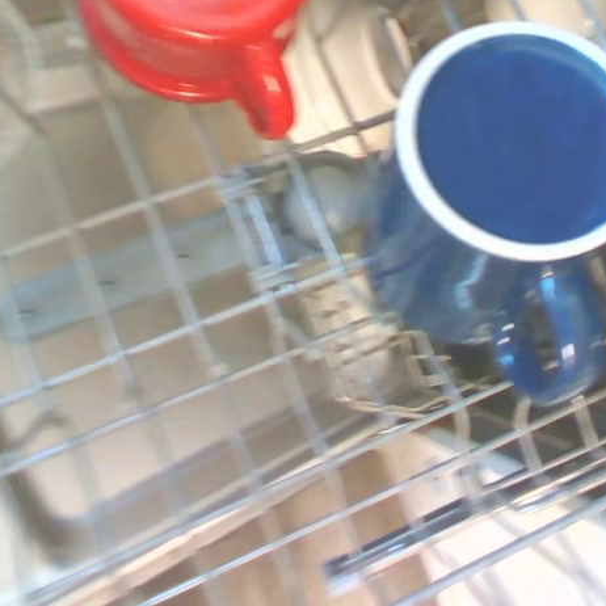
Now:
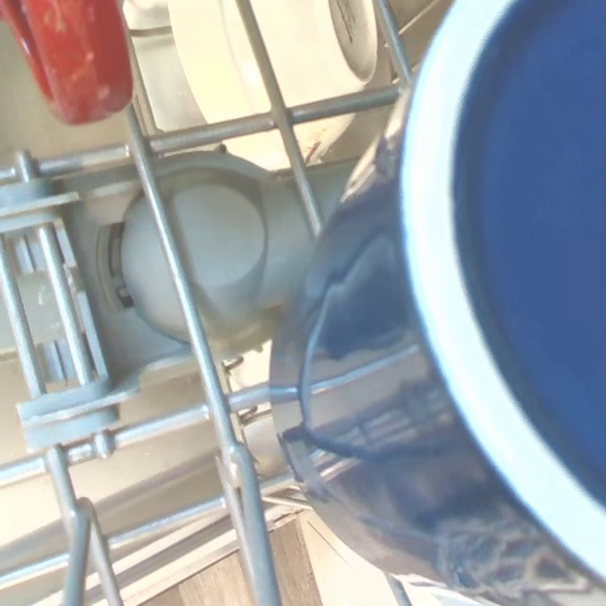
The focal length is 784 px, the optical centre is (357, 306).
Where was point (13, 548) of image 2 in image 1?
[193, 463]
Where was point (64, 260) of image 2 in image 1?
[262, 209]
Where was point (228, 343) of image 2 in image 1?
[340, 246]
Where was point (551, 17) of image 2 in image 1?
[445, 79]
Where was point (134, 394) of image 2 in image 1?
[302, 265]
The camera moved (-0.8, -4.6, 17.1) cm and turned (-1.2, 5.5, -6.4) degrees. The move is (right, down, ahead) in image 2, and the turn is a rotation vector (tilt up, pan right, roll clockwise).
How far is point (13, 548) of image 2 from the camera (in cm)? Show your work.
Match in image 1: (193, 463)
Lens distortion: small
With the camera's turn undone = (193, 463) rotated by (1.2, -5.5, 6.4) degrees = (97, 426)
Parallax in y = 426 - 548 = -122 px
Pixels from centre = 426 - 306 = 120 px
Depth = (focal length * move down - pixels from centre * move ahead) / parallax = (784 * (-4.6) - 120 * 17.1) / (-122) = (-3606.4 - 2052) / (-122) = -5658.4 / (-122) = 46.4 cm
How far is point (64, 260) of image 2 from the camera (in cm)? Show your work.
Match in image 1: (262, 209)
Lens distortion: small
With the camera's turn undone = (262, 209) rotated by (1.2, -5.5, 6.4) degrees = (197, 176)
Parallax in x = 197 - 64 = 133 px
Pixels from centre = 197 - 357 = -160 px
Depth = (focal length * move right - pixels from centre * move ahead) / parallax = (784 * (-0.8) - (-160) * 17.1) / 133 = (-627.2 - (-2736)) / 133 = 2108.8 / 133 = 15.9 cm
